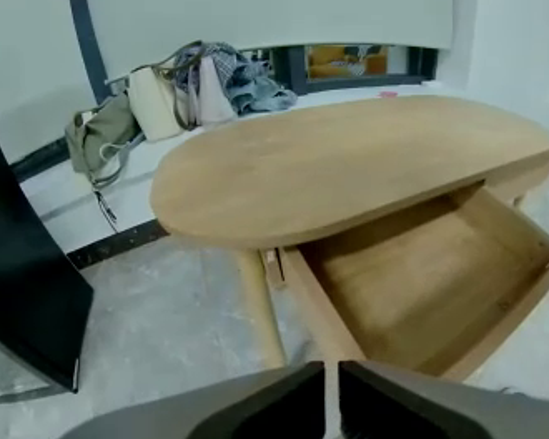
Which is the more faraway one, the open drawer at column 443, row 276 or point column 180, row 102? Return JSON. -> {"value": "point column 180, row 102"}
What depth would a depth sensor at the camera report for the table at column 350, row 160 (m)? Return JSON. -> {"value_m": 0.344}
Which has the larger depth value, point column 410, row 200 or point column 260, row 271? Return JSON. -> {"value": "point column 260, row 271"}
